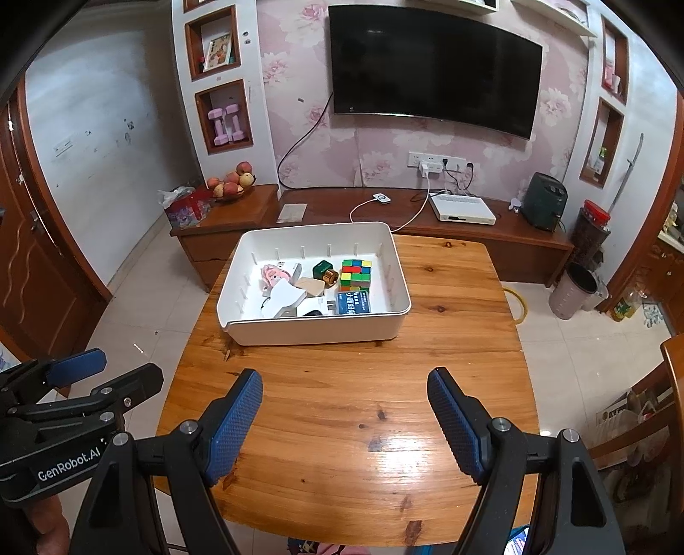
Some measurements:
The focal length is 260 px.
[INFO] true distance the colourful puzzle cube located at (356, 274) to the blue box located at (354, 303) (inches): 2.2
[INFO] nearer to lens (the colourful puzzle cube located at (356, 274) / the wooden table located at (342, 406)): wooden table
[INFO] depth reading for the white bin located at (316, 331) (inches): 16.1
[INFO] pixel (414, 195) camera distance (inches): 53.6
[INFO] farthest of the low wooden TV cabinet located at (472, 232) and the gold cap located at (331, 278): low wooden TV cabinet
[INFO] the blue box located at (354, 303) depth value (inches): 18.1
